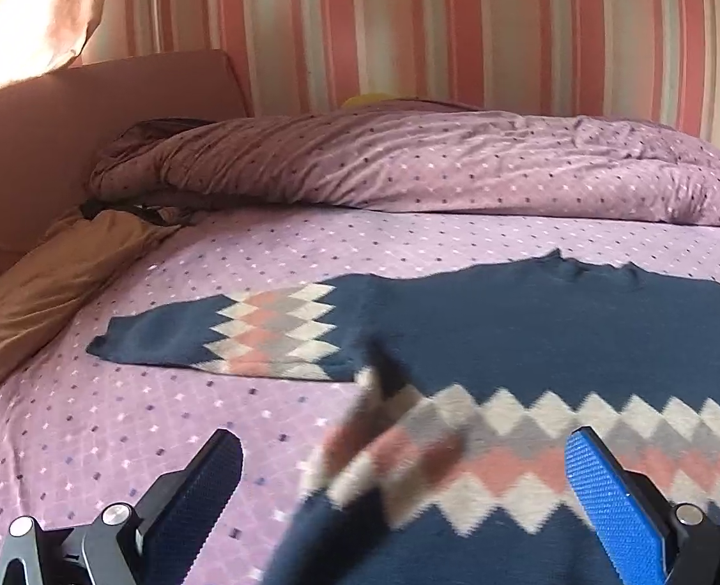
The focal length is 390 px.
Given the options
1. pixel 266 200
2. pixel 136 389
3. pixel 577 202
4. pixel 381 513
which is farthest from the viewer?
pixel 266 200

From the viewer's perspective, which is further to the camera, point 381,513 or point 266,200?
point 266,200

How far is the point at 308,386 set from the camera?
0.375m

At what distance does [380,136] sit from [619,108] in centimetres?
127.3

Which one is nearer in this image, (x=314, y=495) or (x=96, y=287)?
(x=314, y=495)

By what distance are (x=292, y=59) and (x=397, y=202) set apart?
4.111 feet

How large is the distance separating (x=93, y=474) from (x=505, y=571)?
0.350 meters

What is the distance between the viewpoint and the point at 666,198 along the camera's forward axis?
635mm

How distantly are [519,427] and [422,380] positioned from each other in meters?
0.099

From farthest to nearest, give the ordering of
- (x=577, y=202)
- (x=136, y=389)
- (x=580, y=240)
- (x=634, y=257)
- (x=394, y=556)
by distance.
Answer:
(x=577, y=202) → (x=580, y=240) → (x=634, y=257) → (x=136, y=389) → (x=394, y=556)

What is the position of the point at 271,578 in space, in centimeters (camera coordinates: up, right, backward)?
(-15.7, -5.5, -17.5)

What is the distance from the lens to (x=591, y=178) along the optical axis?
0.665 metres

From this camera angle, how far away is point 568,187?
2.196ft

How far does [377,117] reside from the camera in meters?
0.831

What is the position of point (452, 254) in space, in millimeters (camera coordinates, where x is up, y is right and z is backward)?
(59, 139, -585)

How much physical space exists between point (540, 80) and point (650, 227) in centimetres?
105.4

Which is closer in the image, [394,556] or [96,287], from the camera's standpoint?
[394,556]

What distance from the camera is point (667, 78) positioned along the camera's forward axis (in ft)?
3.744

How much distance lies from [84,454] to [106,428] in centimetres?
4.0

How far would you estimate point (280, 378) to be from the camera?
38.9 cm

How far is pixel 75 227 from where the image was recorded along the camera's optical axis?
0.809m

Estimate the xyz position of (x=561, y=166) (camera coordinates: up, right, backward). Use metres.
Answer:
(0.261, 0.395, -0.689)

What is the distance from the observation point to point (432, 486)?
0.243m
